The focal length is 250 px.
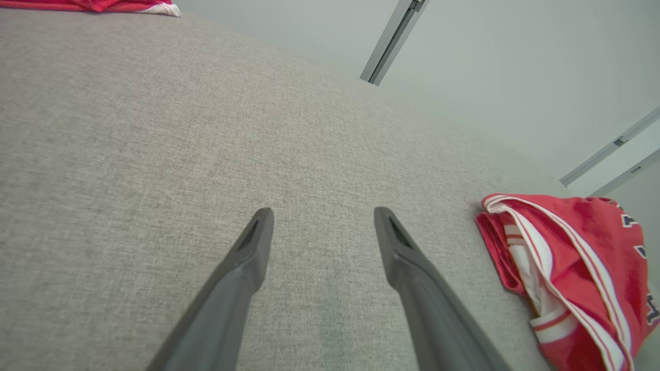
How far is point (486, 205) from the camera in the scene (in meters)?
0.218

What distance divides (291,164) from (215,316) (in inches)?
4.98

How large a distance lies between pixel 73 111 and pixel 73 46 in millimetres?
78

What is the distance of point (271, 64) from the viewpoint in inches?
11.31

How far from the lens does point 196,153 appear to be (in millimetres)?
153

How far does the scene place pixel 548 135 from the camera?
0.910 metres

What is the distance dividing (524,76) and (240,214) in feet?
3.046

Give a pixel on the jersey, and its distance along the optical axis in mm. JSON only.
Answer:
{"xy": [572, 247], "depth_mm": 206}

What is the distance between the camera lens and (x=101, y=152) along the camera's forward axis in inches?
5.07

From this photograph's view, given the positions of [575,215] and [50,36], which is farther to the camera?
[575,215]

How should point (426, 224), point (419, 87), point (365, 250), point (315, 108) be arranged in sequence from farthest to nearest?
point (419, 87) > point (315, 108) > point (426, 224) > point (365, 250)

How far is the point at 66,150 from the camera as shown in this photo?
121 millimetres

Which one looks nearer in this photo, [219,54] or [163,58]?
[163,58]

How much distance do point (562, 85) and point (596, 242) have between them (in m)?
0.814

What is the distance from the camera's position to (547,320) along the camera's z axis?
0.174m

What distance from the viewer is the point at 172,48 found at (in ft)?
0.733

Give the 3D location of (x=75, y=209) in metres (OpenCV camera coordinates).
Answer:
(-0.110, 0.014, 0.107)

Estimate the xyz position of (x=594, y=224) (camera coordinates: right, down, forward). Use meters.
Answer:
(0.246, 0.043, 0.222)
